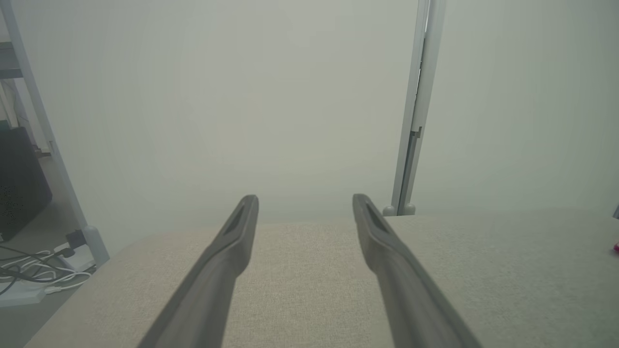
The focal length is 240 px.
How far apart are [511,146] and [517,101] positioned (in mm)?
146

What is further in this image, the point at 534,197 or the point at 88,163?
the point at 534,197

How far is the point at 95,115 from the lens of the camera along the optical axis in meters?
0.581

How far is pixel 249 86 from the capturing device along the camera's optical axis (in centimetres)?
61.2

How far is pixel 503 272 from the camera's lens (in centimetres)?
32.7

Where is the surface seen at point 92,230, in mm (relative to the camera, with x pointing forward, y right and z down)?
(697, -665, 139)

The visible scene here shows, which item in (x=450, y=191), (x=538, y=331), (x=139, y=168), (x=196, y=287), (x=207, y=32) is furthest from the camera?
(x=450, y=191)

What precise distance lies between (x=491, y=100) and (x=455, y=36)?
22.8cm

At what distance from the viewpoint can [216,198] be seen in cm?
71.0

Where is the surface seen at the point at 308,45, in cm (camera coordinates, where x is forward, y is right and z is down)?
(59.5, -0.2, -35.5)

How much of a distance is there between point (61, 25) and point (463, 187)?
120.6 centimetres

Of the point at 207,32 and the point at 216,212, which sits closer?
the point at 207,32

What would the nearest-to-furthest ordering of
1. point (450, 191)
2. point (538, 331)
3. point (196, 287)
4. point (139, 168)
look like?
point (196, 287) < point (538, 331) < point (139, 168) < point (450, 191)

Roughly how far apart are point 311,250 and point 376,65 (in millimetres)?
529

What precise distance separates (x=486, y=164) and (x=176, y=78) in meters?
0.971

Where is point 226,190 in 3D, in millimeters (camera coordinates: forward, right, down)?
(705, -250, 15)

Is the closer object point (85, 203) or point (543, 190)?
point (85, 203)

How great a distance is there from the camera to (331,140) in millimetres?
692

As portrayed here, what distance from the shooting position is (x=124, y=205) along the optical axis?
26.80 inches

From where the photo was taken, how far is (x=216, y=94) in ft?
1.991

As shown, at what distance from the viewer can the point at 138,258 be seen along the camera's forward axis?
15.31 inches

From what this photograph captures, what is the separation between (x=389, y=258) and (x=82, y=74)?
2.618ft

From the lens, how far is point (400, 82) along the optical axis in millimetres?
659
